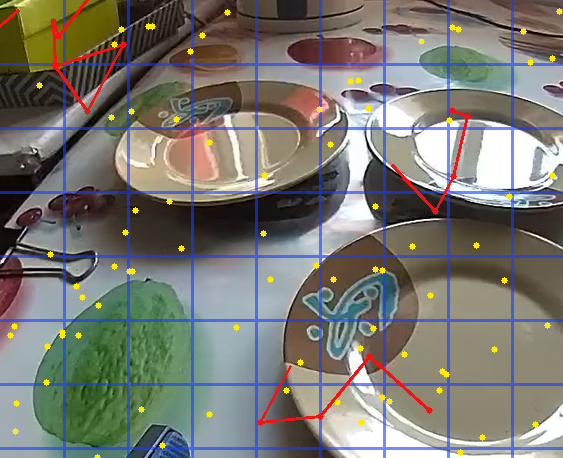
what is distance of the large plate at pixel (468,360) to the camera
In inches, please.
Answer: 7.7 inches
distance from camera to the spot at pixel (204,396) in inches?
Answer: 7.9 inches
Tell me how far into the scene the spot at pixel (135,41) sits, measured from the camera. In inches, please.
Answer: 20.4 inches
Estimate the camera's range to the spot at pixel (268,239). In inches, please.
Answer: 10.7 inches
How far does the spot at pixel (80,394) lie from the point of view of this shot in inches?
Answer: 8.1 inches
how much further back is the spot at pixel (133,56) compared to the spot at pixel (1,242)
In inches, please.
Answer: 8.8 inches
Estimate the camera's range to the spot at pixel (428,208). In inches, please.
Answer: 11.0 inches
